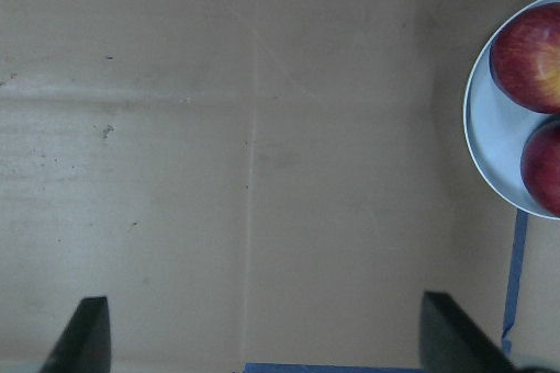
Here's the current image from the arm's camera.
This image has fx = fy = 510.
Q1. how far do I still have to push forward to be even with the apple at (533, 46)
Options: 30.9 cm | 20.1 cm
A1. 20.1 cm

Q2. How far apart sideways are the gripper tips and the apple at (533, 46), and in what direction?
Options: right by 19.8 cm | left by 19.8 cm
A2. right by 19.8 cm

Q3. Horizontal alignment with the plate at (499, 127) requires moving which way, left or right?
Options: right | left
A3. right

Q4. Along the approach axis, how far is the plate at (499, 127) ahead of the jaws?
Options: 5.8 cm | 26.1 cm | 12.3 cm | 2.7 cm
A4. 26.1 cm

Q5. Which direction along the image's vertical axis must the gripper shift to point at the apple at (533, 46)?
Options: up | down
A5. up

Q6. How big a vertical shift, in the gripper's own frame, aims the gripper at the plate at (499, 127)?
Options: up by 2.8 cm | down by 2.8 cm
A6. up by 2.8 cm

